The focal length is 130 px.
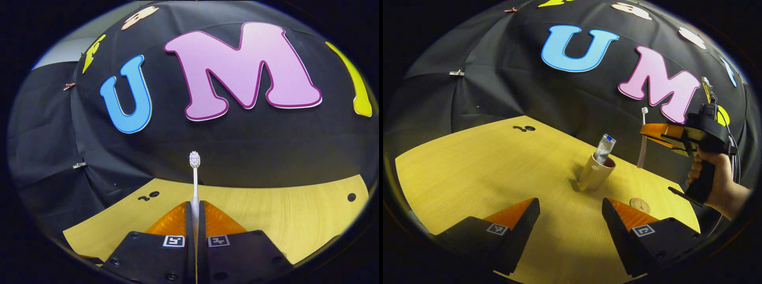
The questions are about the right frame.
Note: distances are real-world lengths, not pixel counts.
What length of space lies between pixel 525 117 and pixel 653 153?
2.337 feet

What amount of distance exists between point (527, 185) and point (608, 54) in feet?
1.928

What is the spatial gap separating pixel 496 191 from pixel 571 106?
1.600ft

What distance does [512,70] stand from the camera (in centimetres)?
51.4

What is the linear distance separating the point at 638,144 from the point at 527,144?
0.486 m

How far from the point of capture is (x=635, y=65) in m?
0.372

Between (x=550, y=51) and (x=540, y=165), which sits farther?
(x=550, y=51)

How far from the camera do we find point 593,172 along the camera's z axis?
297 millimetres

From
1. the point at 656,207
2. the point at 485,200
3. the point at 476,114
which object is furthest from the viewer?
the point at 476,114

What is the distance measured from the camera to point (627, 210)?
0.339ft

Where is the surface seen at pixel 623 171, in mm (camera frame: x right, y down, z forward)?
(217, 142, 492)

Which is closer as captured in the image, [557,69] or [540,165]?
[540,165]

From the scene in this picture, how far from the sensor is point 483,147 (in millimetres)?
321

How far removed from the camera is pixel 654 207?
31.3cm

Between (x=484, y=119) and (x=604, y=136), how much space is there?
2.199ft

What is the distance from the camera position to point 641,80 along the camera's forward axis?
39.6cm

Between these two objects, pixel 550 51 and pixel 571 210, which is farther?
pixel 550 51

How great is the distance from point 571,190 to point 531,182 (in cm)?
10.7

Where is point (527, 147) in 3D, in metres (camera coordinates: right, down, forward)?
(-0.156, 0.023, 0.416)

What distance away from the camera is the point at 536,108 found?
2.043ft

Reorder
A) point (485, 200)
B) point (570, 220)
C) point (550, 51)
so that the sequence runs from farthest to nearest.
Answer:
1. point (550, 51)
2. point (570, 220)
3. point (485, 200)

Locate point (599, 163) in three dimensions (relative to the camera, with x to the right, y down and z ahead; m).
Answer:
(0.068, 0.062, 0.308)

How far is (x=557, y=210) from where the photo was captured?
0.759 feet
